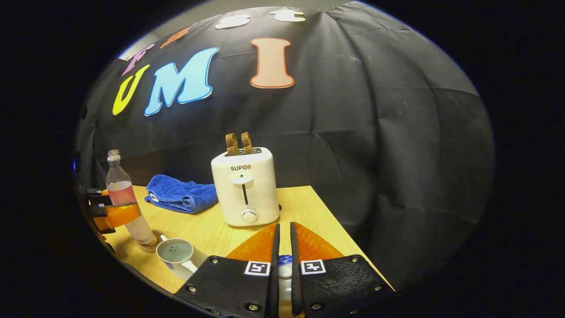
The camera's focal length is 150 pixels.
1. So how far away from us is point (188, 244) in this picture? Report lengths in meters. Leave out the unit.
0.120
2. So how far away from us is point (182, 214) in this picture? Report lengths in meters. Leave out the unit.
0.284
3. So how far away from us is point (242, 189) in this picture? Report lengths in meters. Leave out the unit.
0.245
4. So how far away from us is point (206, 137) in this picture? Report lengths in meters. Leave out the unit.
0.429
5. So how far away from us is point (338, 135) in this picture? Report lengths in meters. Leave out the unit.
0.434
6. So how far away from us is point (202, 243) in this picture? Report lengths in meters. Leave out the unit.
0.193
